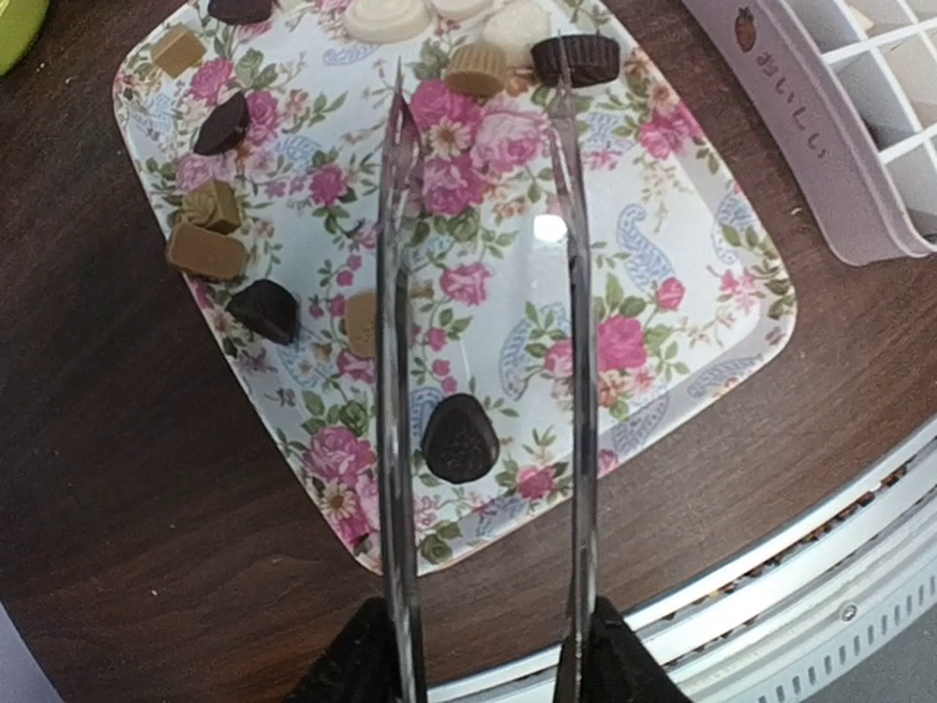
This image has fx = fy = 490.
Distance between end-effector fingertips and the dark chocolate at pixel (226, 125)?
21.3 cm.
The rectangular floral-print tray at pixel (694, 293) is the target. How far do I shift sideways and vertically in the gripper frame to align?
8.6 cm right and 3.6 cm up.
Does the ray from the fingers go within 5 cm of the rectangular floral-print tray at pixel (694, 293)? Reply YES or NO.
NO.
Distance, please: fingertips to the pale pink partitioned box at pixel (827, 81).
21.2 cm.
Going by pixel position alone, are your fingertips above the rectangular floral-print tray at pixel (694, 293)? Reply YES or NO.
NO.
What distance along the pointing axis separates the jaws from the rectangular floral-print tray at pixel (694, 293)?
12.2 cm.
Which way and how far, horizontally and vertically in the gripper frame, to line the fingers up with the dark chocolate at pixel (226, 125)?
11.5 cm left and 10.9 cm up.
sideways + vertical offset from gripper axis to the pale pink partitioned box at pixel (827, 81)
13.0 cm right and 13.0 cm up.
